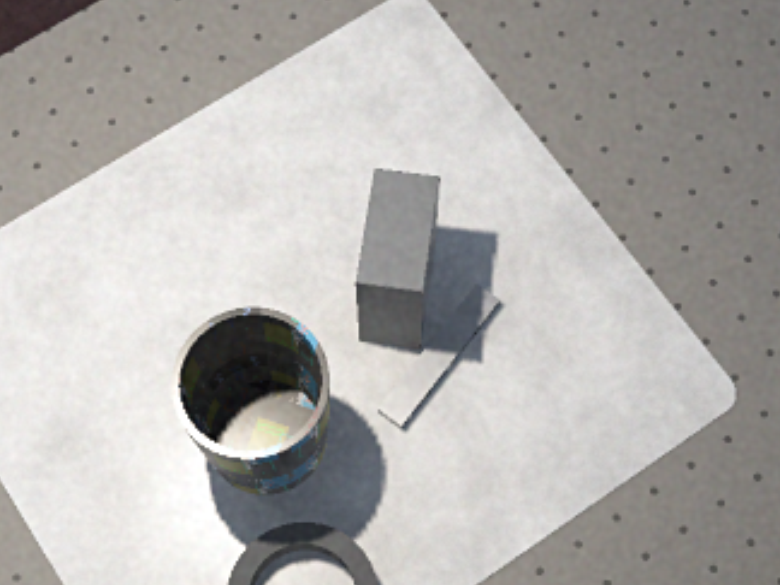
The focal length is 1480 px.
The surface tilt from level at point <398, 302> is 90 degrees.
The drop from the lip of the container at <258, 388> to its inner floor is 12.4cm.
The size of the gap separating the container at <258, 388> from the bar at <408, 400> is 3.8cm.
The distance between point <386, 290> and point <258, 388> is 14.8cm.
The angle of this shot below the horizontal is 69 degrees.
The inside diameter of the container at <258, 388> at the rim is 9.4cm.
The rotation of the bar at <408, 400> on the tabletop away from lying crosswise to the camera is 53 degrees.
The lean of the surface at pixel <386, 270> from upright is 90 degrees.
